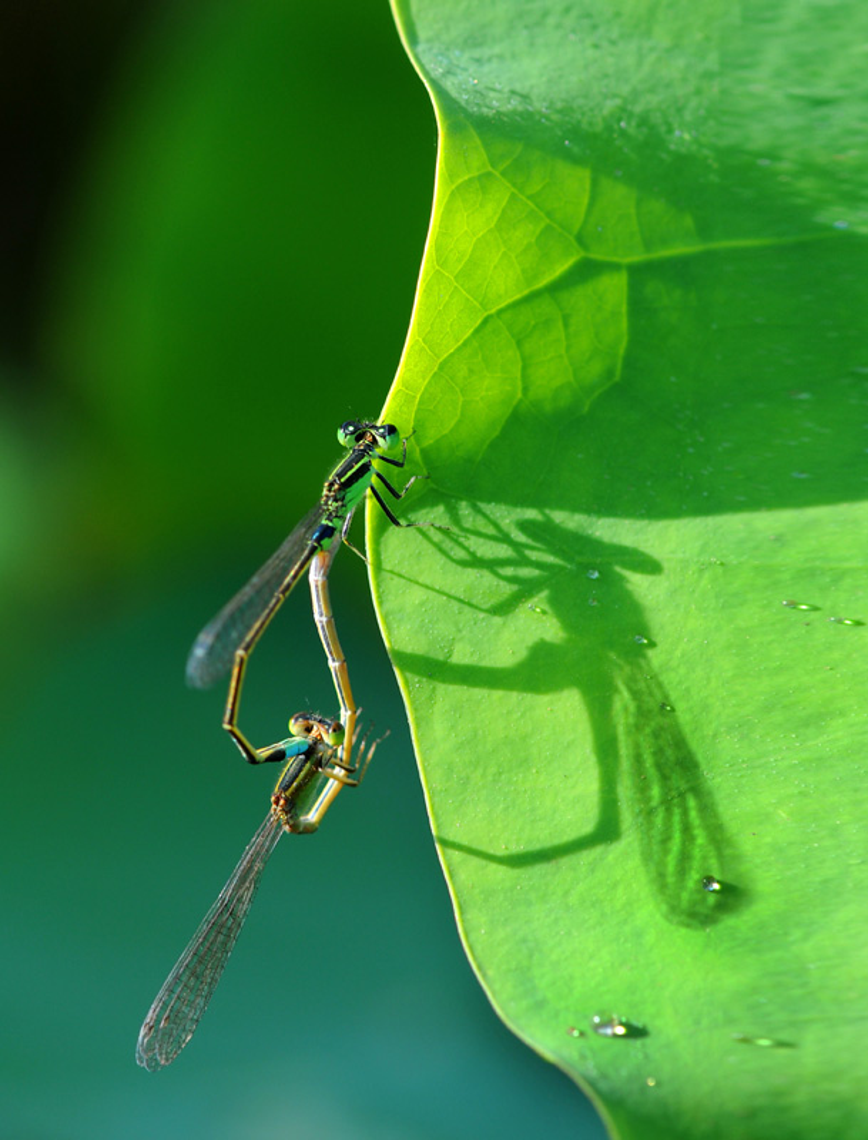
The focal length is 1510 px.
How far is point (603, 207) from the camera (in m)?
0.058
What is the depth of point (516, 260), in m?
0.058
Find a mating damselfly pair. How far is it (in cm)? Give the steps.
Location: (307, 740)
Edge pixels: (164, 1065), (358, 421)
Apparent size = √((358 − 164)² + (1065 − 421)²) = 673 px
Real size ≈ 3.6 cm
Depth = focal length × real size / apparent size = 1510 × 3.6 / 673 = 8.1 cm
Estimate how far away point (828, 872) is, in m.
0.060
